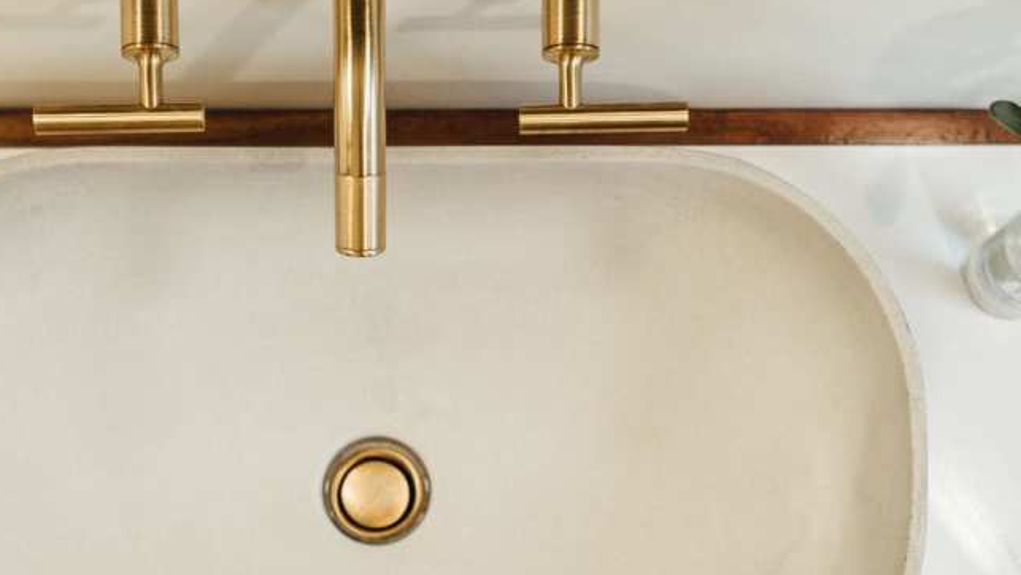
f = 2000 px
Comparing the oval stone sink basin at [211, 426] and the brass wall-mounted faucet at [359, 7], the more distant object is the oval stone sink basin.
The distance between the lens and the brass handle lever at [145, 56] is 90.0 cm.
